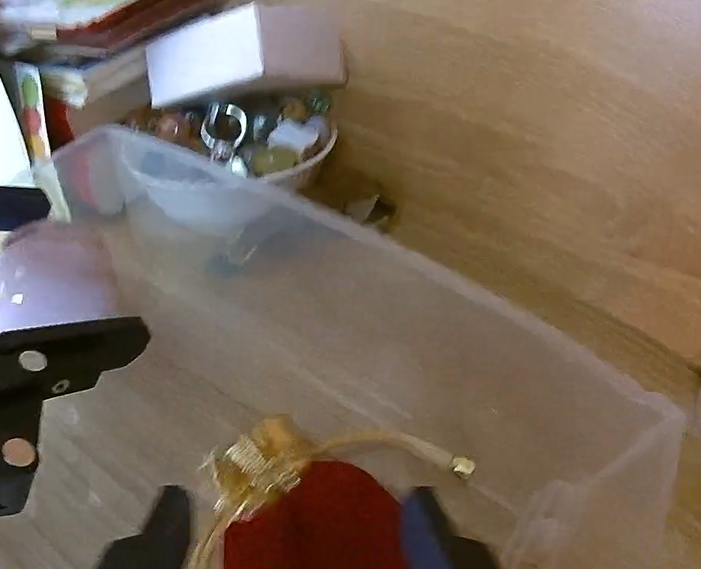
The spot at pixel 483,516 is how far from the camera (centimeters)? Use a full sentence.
Measured from the camera, the spot at pixel 483,516 is 16.1 centimeters away.

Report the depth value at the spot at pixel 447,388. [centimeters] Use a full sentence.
Looking through the camera, the spot at pixel 447,388 is about 17.7 centimeters away.

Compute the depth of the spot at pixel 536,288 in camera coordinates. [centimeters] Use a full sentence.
The spot at pixel 536,288 appears at a camera distance of 25.8 centimeters.

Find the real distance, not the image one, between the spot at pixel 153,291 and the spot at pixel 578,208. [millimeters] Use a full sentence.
The distance of the spot at pixel 153,291 from the spot at pixel 578,208 is about 218 millimeters.

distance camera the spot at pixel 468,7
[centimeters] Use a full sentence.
The spot at pixel 468,7 sits 19.5 centimeters from the camera.

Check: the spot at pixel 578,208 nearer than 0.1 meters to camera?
Nope.

